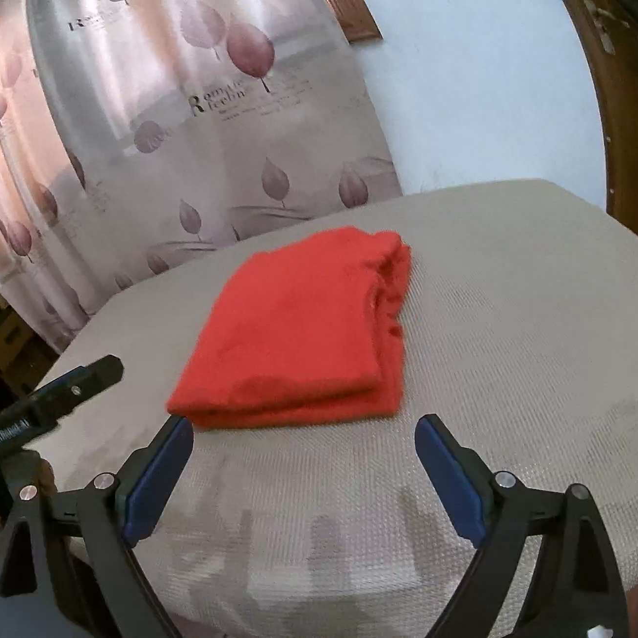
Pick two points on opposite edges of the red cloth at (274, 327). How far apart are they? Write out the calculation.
Actual size ≈ 17.7 cm
Edge pixels: (204, 327), (401, 327)
Size in the image = 401 - 204 = 197 px
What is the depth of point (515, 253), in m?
0.27
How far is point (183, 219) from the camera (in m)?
0.62
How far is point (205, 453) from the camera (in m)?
0.22
